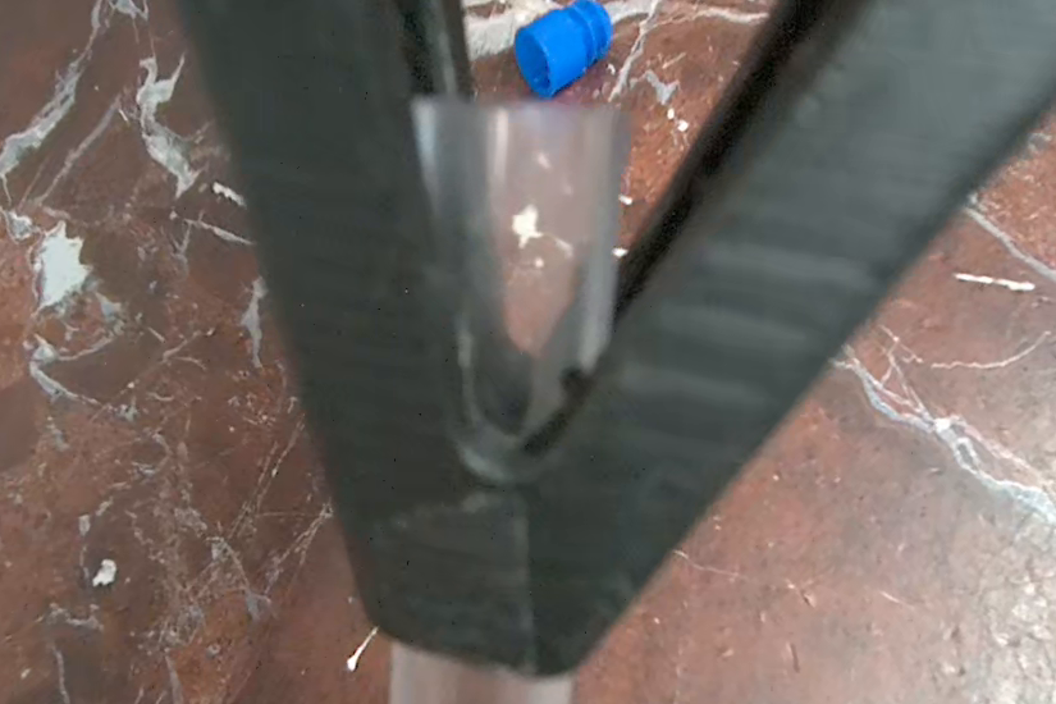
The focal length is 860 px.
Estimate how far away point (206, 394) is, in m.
0.208
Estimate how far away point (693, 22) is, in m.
0.214
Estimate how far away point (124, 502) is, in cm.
20.4
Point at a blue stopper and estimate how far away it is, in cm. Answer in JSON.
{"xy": [560, 42], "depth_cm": 20.3}
